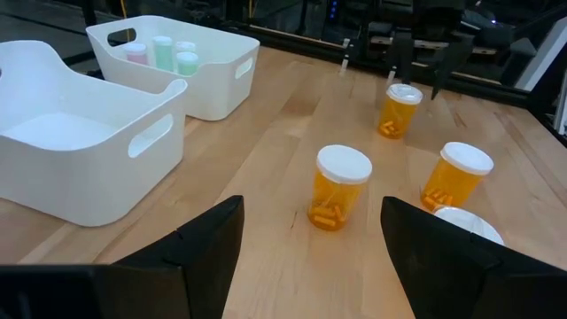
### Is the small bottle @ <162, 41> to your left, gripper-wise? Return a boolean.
True

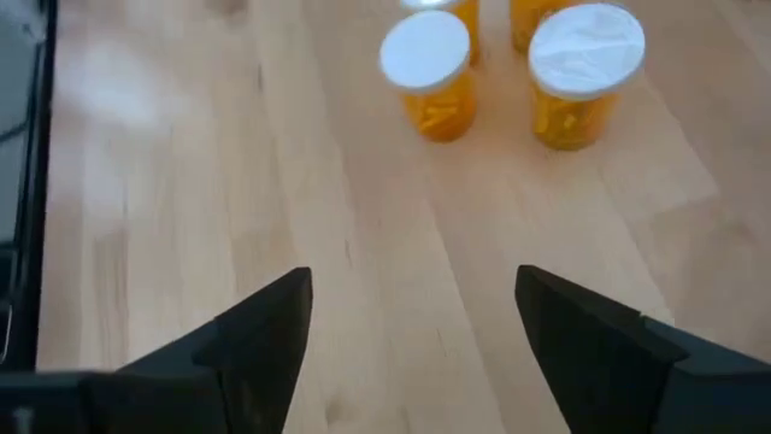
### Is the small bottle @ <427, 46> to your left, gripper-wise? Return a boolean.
False

